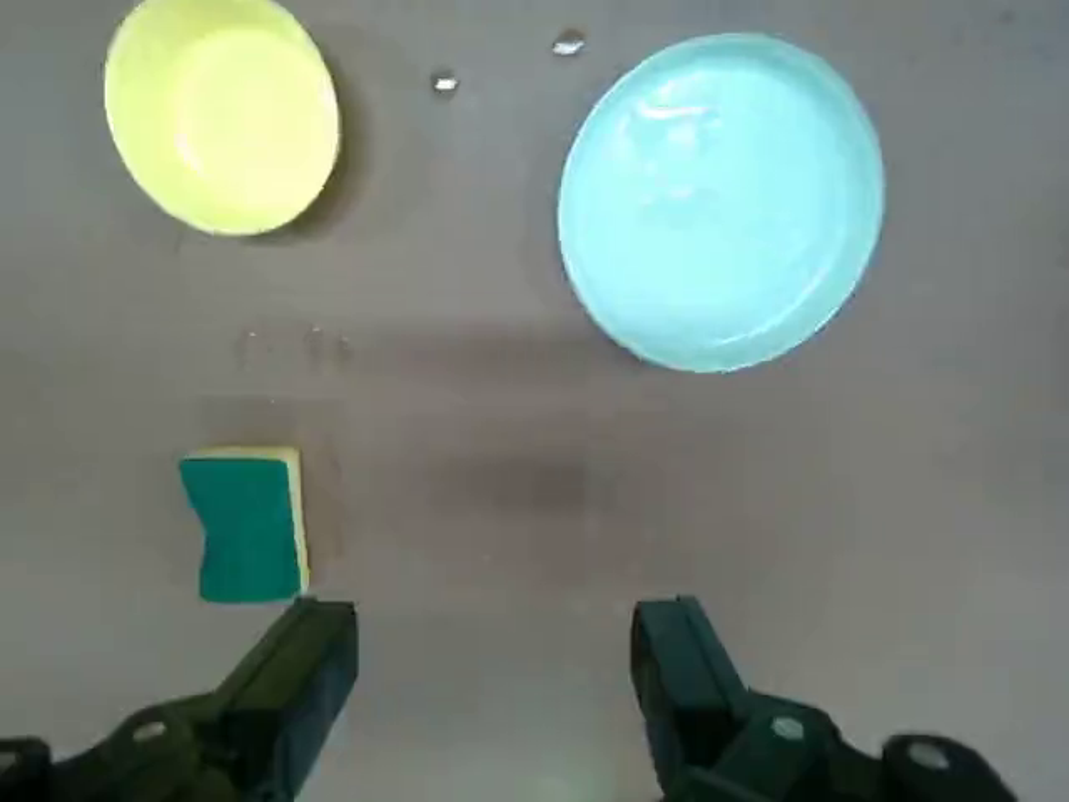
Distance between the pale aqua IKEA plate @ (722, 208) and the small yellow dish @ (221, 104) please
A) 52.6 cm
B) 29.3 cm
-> B)
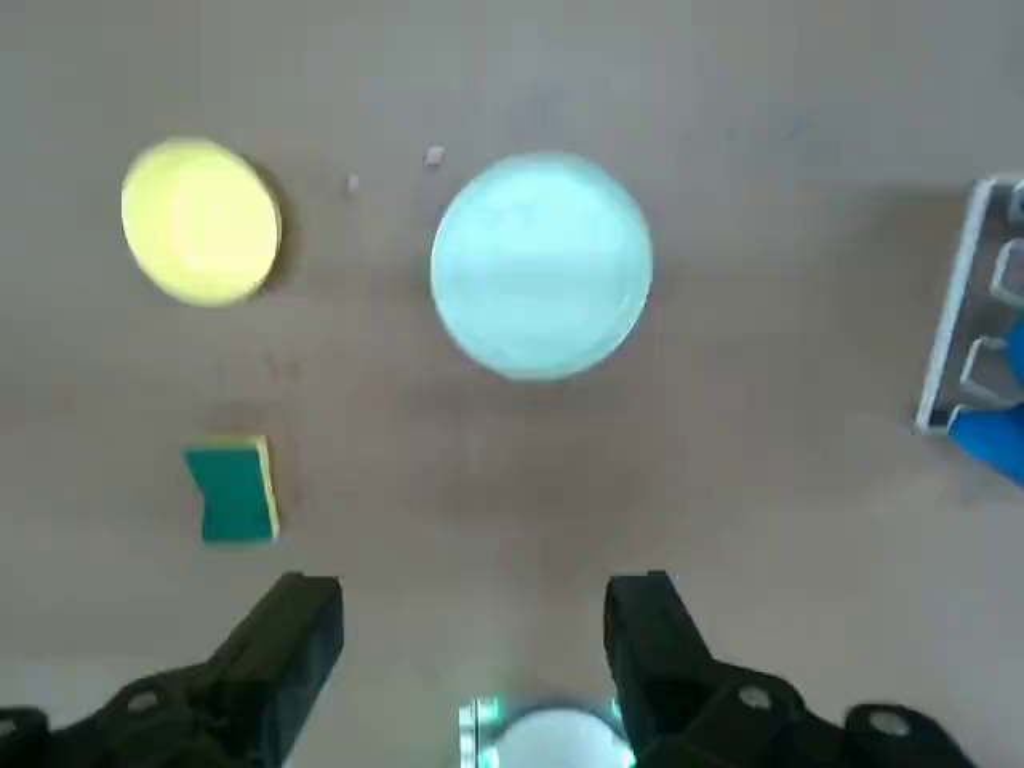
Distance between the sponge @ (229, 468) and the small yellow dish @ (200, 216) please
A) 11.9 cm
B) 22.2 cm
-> B)
